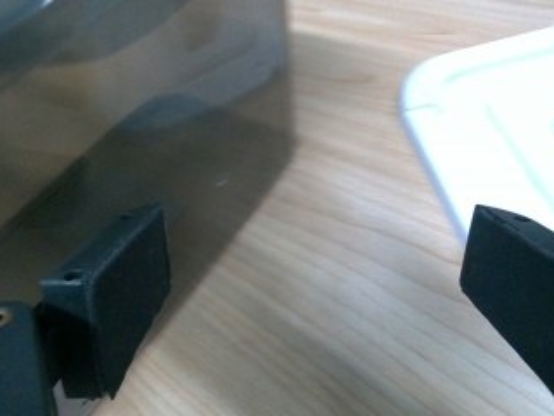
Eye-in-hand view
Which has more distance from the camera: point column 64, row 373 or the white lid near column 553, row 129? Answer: the white lid near column 553, row 129
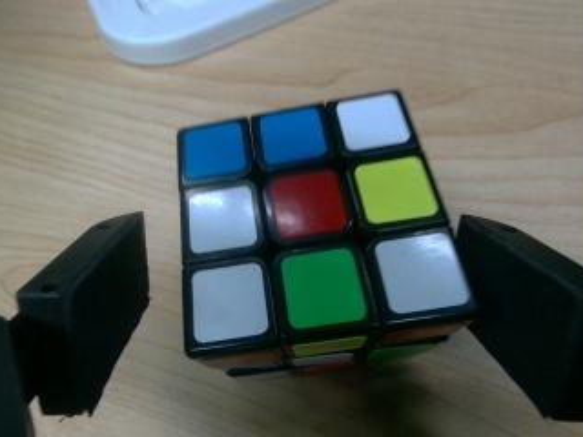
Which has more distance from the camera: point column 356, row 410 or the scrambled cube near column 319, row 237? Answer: point column 356, row 410
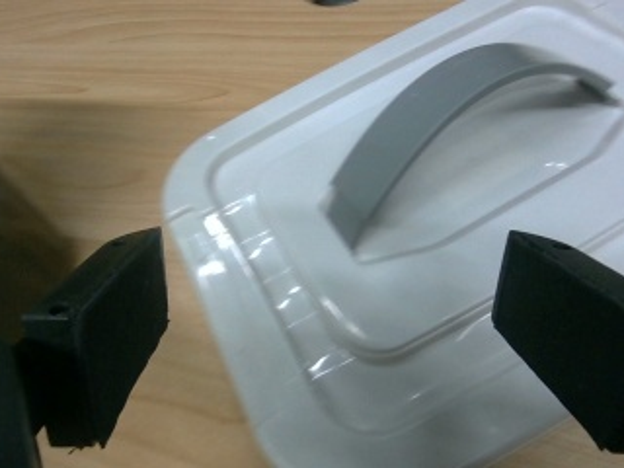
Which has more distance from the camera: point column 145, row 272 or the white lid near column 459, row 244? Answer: the white lid near column 459, row 244
